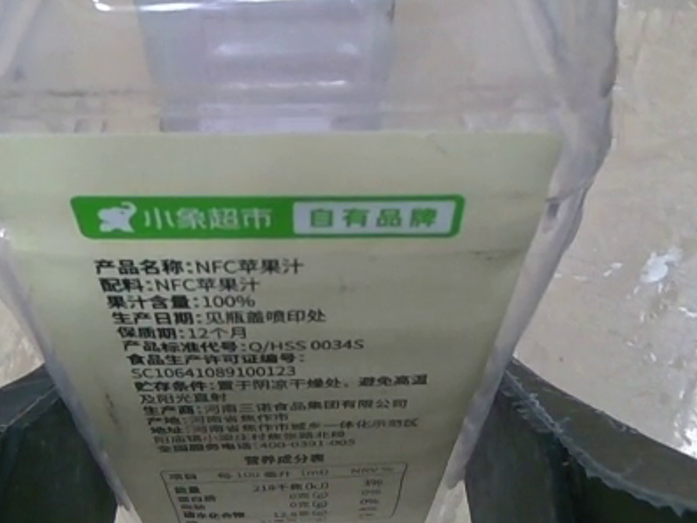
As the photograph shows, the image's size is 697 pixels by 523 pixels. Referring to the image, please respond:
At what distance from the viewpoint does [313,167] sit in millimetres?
59

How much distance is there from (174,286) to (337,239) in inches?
0.68

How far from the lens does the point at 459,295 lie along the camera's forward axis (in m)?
0.07

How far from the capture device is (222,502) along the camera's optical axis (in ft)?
0.38

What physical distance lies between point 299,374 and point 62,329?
28 mm

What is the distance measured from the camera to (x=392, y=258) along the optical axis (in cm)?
6.8

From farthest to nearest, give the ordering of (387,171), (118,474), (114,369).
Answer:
(118,474) → (114,369) → (387,171)

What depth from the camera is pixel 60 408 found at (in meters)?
0.10

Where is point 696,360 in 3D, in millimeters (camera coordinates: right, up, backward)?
(138, -39, -275)

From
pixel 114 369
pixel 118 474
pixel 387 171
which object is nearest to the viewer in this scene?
pixel 387 171

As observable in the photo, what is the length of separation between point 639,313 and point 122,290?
0.26 meters

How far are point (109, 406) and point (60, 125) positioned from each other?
4.5 centimetres

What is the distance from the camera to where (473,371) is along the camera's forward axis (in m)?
0.09

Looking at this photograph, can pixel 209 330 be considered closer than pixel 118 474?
Yes

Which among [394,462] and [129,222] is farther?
[394,462]

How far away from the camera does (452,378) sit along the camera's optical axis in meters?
0.09

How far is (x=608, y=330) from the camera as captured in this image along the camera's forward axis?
286 millimetres

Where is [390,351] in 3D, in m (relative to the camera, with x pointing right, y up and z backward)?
(0.005, -0.011, -0.082)

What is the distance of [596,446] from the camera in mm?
86

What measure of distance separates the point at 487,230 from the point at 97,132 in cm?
3.7

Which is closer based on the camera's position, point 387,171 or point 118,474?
point 387,171

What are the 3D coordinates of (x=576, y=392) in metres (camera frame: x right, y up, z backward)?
(0.092, -0.053, -0.281)

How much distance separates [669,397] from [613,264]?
0.06 m
